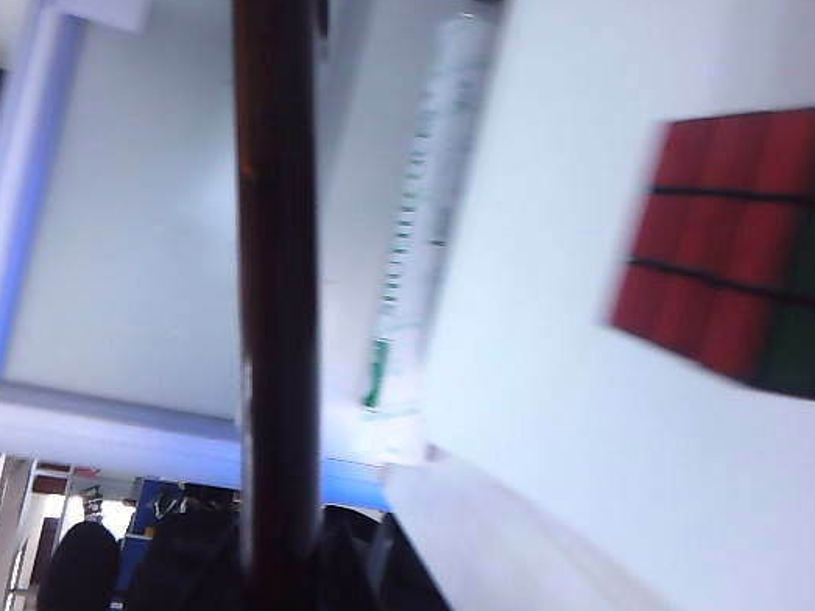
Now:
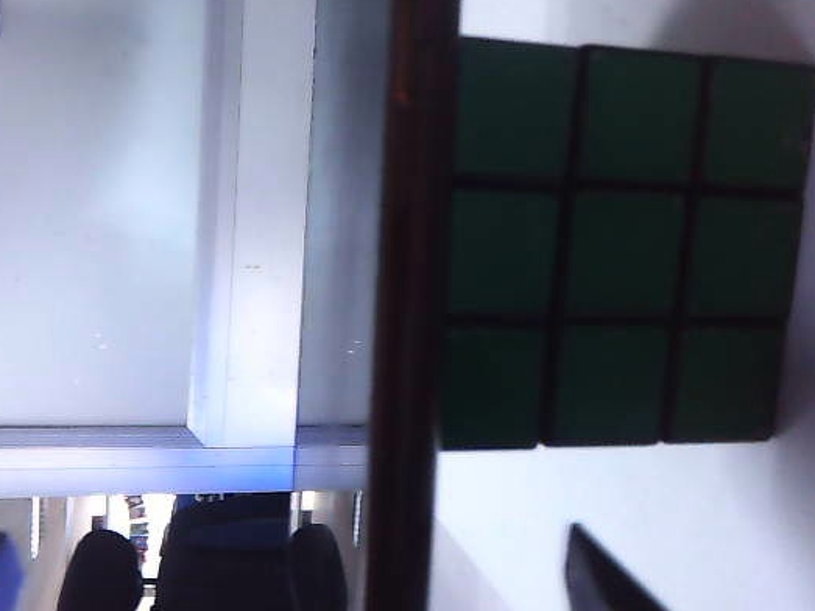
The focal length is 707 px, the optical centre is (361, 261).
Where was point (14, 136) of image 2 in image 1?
[135, 126]
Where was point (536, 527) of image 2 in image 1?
[680, 524]
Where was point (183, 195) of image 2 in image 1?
hidden
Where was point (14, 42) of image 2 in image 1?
[153, 43]
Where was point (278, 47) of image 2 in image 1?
[387, 89]
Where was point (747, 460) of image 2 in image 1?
out of view
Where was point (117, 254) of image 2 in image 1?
[204, 251]
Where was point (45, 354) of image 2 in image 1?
[120, 332]
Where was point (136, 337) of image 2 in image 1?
[205, 331]
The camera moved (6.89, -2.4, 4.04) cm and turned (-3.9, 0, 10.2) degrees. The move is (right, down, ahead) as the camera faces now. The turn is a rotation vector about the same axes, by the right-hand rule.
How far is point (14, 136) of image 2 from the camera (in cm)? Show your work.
Match in image 1: (135, 126)
Lens distortion: small
Corrected for the turn = (135, 126) rotated by (3.9, 0, -10.2) degrees = (107, 119)
Shift in x = 107 - 14 = 93 px
Pixels from centre = 107 - 361 = -254 px
Depth = (focal length * move right - pixels from centre * move ahead) / shift = (707 * 6.89 - (-254) * 4.04) / 93 = (4871.23 - (-1026.16)) / 93 = 5897.39 / 93 = 63.4 cm
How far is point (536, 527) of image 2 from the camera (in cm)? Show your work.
Match in image 1: (680, 524)
Lens distortion: small
Corrected for the turn = (680, 524) rotated by (3.9, 0, -10.2) degrees = (710, 412)
Shift in x = 710 - 536 = 174 px
Pixels from centre = 710 - 361 = 349 px
Depth = (focal length * move right - pixels from centre * move ahead) / shift = (707 * 6.89 - 349 * 4.04) / 174 = (4871.23 - 1409.96) / 174 = 3461.27 / 174 = 19.9 cm
